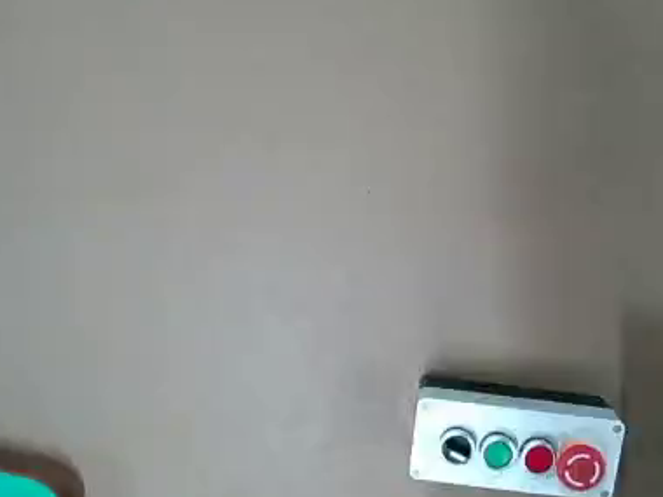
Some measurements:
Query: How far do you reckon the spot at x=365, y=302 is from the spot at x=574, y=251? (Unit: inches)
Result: approximately 7.5 in
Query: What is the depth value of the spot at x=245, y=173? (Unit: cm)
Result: approximately 60.7 cm
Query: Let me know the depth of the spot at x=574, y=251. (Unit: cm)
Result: approximately 57.3 cm
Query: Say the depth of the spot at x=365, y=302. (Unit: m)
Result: approximately 0.603 m
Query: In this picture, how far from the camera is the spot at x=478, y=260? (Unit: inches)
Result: approximately 23.0 in
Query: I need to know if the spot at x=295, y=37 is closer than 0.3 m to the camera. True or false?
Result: false
